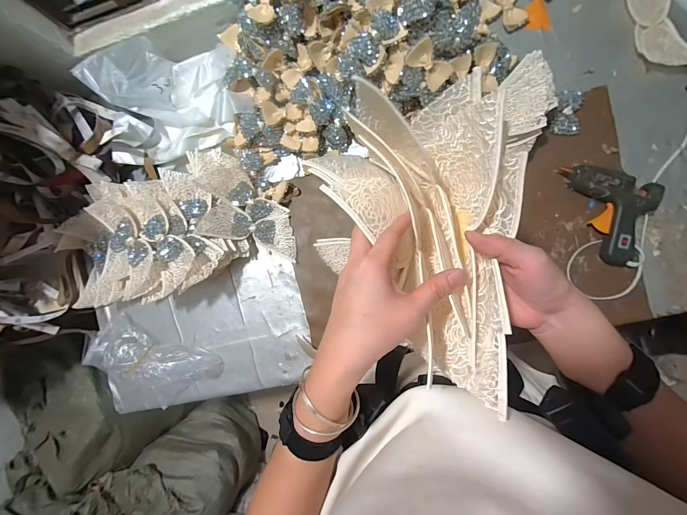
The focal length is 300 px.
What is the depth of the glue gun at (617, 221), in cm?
57.8
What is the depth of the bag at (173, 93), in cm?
61.8
